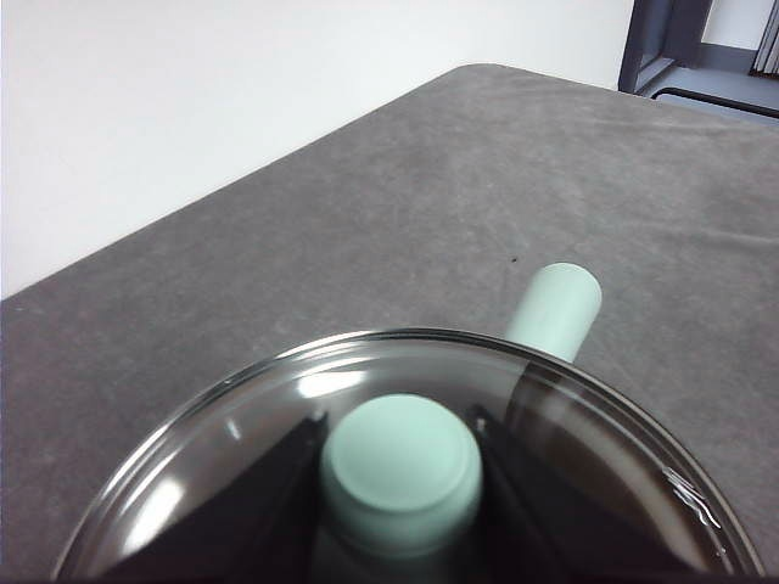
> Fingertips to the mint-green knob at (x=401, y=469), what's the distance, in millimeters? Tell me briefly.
The distance from the fingertips to the mint-green knob at (x=401, y=469) is 28 mm.
